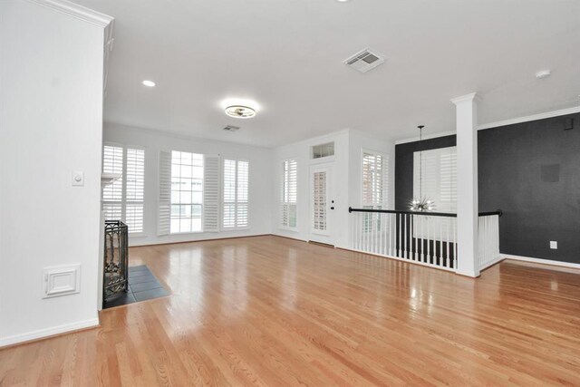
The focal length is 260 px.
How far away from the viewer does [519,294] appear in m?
3.13

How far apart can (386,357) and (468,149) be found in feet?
10.8

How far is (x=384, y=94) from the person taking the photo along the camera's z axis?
3.86 metres

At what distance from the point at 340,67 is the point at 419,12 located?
40.1 inches

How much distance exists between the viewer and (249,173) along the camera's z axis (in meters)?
7.57

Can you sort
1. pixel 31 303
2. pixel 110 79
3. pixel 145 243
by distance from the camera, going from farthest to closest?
pixel 145 243
pixel 110 79
pixel 31 303

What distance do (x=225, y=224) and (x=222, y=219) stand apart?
150 mm

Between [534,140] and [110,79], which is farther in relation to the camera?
[534,140]

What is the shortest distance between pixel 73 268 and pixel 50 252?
0.69ft

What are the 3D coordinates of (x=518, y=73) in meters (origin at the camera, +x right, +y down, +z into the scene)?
(2.80, -1.46, 3.20)

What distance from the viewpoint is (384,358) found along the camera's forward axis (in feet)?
6.01

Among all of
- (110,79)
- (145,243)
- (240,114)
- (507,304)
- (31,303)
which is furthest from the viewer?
(145,243)

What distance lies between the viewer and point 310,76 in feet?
10.9

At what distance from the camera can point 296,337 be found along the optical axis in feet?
6.85

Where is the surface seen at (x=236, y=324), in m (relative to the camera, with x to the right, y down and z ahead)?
(-0.46, 1.15, 2.29)

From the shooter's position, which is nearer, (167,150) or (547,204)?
(547,204)

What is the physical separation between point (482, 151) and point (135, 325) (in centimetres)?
645

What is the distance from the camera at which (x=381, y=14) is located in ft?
7.20

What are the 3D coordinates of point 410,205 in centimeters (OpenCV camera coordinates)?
(300, 29, 652)

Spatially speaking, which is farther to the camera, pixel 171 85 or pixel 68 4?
pixel 171 85

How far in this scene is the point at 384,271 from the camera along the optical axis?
4.03 m

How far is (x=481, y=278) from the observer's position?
3734 millimetres

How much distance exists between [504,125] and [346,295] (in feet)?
15.7
